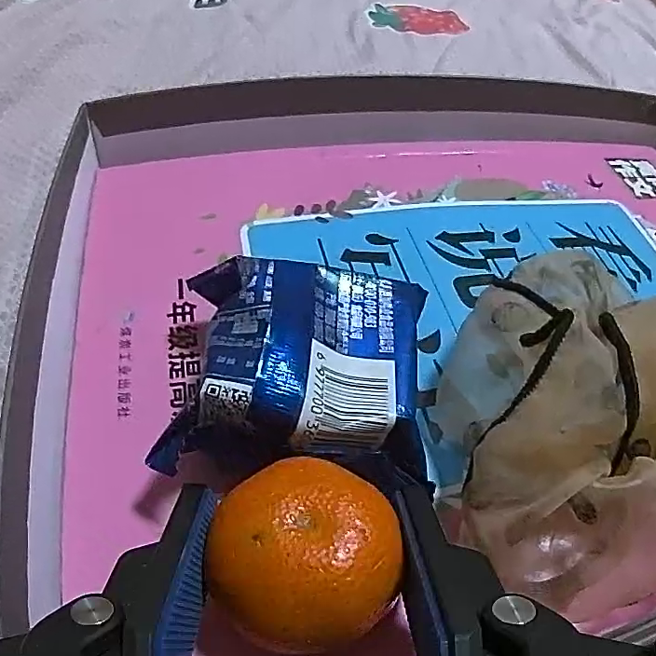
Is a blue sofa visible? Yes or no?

No

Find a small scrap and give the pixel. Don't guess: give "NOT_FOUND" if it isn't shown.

NOT_FOUND

Find a pink book. Give the pixel, then the depth in mm. Don't guess: give "NOT_FOUND" if it isn't shown.

<152, 236>, 198 millimeters

Camera distance of the tangerine? Reply in plain English. Don't guess: give "NOT_FOUND" if it isn't shown.

93 millimeters or so.

Does this frame include the tray? Yes or no?

Yes

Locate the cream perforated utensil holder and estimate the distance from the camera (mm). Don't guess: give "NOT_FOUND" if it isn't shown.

NOT_FOUND

Point to a snack packet. Don't guess: give "NOT_FOUND" if it isn't shown.

<310, 366>

